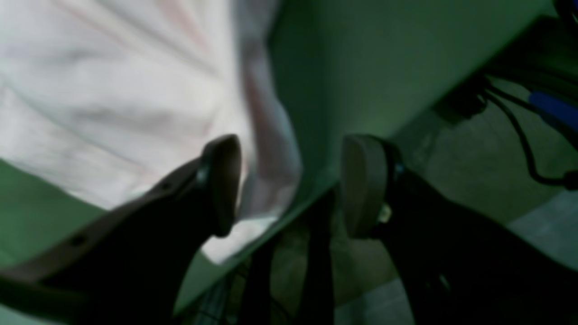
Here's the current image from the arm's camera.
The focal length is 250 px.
How far is pixel [304, 181] from me, looking through this camera, in centimeters? Round it. Leave out the unit.
16

What's the distance from my viewpoint to pixel [43, 93], in centimeters? Round it. Leave out the unit.
14

Of pixel [188, 114] and pixel [412, 15], which lies nearer to the camera?
pixel [412, 15]

How far would I have to move to get from pixel [304, 181] to pixel [342, 25] in a straight line, in centimeters? Round it. Leave out the unit.
9

Give me the range from the camera to pixel [350, 27]. Use centimeters. Round it. Leave out the unit.
12

Check whether the distance from the camera to pixel [342, 25] exceeds 5.4 centimetres. Return a boolean.
true

What's the camera depth reading for pixel [469, 71], in centimeters? Round it. Leave out the unit.
13

Q: distance between pixel [469, 71] and pixel [412, 15], in centimeters? Round it. Leave out the unit.
4

